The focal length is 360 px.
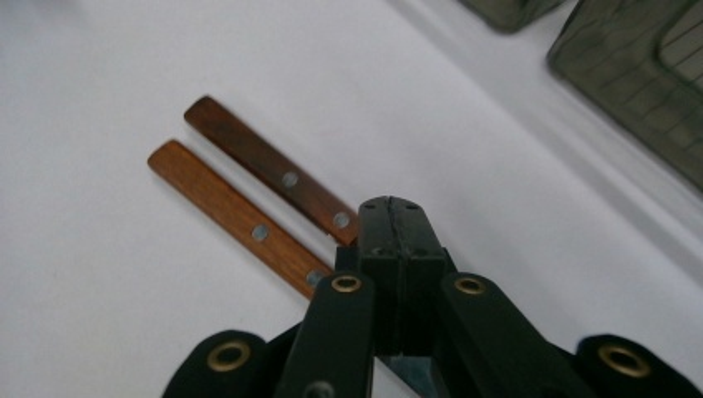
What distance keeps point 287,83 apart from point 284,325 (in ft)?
0.36

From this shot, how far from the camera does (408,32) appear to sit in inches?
7.22

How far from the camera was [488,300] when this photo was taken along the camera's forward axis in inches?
2.54

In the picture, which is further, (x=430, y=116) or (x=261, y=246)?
(x=430, y=116)

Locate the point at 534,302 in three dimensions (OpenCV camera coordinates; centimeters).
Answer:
(6.5, 3.7, 12.7)

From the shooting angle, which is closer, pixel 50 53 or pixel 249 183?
pixel 249 183

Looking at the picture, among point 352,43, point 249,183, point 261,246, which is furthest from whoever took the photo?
point 352,43

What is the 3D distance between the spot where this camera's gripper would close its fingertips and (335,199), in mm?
29

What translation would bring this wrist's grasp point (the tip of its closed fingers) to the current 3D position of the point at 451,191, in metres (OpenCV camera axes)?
(0.032, -0.010, 0.033)

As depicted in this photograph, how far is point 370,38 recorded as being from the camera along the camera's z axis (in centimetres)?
18.3

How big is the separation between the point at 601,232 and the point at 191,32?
0.702 feet

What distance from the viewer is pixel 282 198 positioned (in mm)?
140

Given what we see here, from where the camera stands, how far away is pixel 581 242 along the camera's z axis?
0.441ft

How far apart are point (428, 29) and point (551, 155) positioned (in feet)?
0.29

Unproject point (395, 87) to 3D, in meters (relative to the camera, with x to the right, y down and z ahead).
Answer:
(0.021, -0.052, 0.169)

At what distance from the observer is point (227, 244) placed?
0.14 metres

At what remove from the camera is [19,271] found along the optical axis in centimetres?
13.9

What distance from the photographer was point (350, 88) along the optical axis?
0.17m

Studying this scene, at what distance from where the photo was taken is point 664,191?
14.1cm

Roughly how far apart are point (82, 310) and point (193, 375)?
11.2 centimetres

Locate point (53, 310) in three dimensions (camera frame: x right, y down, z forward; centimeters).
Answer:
(-11.0, 4.1, 13.2)

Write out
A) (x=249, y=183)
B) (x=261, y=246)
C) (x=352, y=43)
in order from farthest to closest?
(x=352, y=43)
(x=249, y=183)
(x=261, y=246)

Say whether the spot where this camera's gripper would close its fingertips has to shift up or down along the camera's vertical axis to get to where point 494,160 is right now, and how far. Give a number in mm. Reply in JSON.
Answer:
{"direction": "up", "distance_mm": 23}

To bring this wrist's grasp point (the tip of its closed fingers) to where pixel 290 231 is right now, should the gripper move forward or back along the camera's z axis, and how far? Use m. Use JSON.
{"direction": "forward", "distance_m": 0.028}

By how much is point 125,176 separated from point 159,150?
0.02 meters

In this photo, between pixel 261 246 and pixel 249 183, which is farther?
pixel 249 183

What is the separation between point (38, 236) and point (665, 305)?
23.8cm
